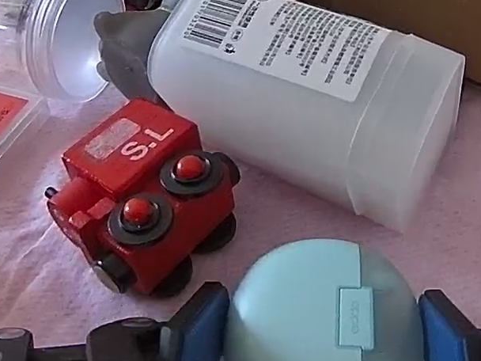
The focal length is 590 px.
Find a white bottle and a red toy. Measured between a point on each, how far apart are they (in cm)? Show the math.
White bottle: at (337, 104), depth ≈ 14.5 cm
Red toy: at (144, 200), depth ≈ 15.2 cm
Gap in the image plane ≈ 5.7 cm
Depth gap = 15.2 - 14.5 = 0.7 cm
Distance = sqrt(gap in the image plane^2 + depth gap^2) = sqrt(5.7^2 + 0.7^2) = 5.7 cm
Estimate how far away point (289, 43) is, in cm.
15.2
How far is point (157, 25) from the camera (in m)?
0.196
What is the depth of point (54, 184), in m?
0.192
